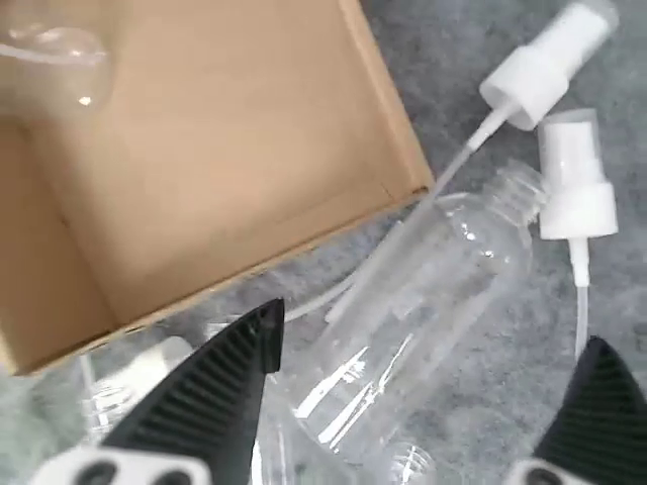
the point at (568,115) camera depth (cm) = 16.2
the cardboard box @ (203,152) camera depth (cm) = 19.8
the point at (478,90) camera depth (cm) = 17.0
the point at (460,301) camera depth (cm) = 17.8
the point at (599,94) camera depth (cm) = 16.1
